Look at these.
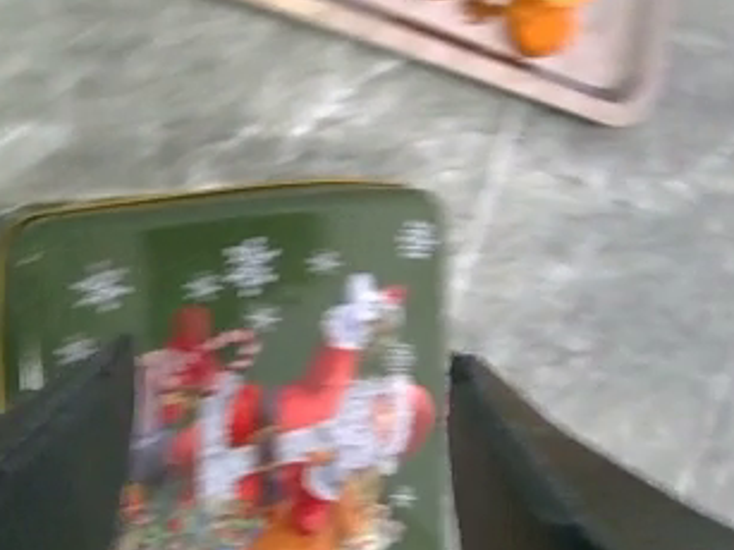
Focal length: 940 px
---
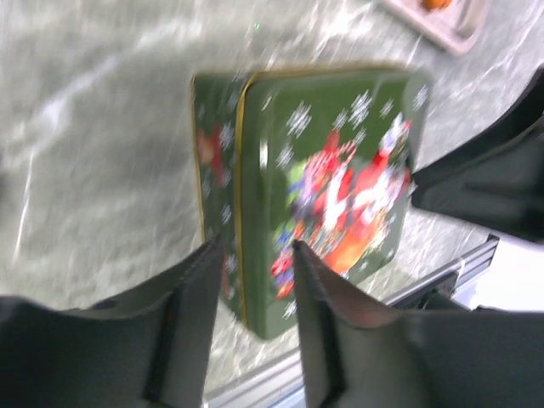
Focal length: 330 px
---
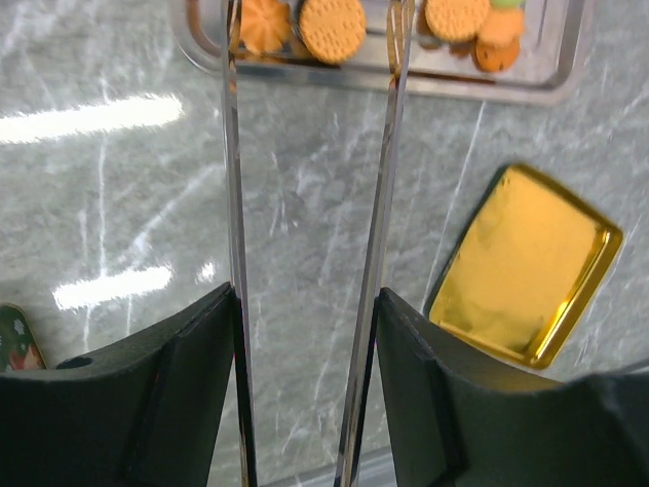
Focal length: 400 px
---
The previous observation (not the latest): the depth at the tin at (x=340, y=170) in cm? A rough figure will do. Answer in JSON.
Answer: {"value_cm": 21}
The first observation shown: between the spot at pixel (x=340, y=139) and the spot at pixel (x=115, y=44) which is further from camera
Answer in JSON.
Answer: {"value": "spot at pixel (x=340, y=139)"}
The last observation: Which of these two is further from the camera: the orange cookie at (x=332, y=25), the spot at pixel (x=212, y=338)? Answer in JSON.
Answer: {"value": "orange cookie at (x=332, y=25)"}
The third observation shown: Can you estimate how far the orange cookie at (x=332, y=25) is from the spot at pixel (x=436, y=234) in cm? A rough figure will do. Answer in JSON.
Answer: {"value_cm": 20}
